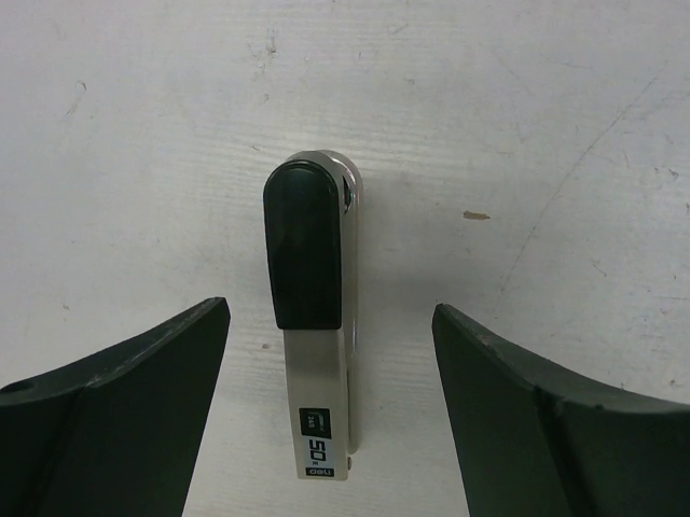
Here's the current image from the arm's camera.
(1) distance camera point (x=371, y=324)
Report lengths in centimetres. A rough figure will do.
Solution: About 21 centimetres.
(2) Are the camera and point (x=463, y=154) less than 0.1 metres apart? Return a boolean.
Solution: False
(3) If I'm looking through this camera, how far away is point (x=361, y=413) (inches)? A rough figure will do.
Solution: About 9 inches.
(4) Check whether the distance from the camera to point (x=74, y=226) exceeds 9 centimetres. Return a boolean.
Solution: True
